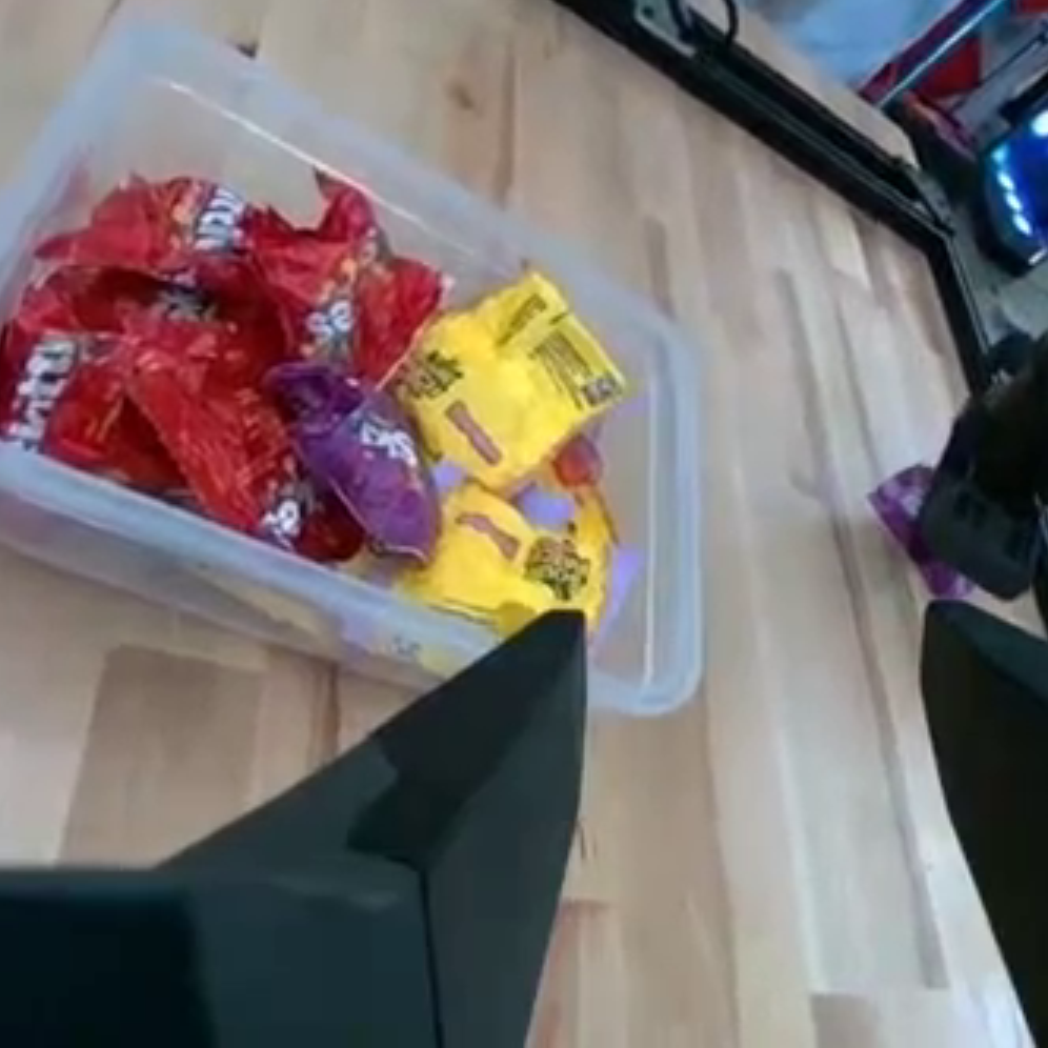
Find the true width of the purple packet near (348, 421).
About 0.031 meters.
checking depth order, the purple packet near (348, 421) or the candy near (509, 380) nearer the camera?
The purple packet, by the look of it.
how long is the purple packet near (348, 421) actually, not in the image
It measures roughly 0.061 meters.
